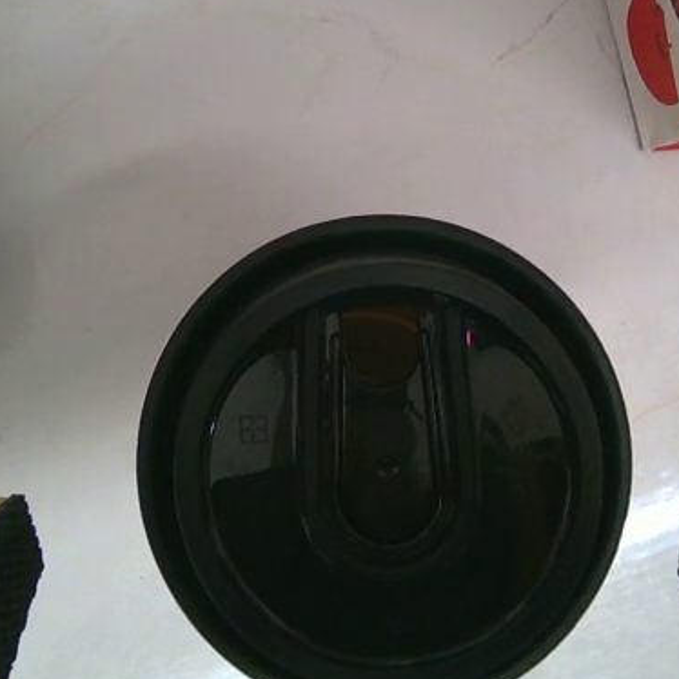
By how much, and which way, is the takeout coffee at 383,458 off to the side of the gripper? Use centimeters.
Right 0.5 cm
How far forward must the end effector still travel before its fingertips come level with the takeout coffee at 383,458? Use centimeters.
Around 2.4 cm
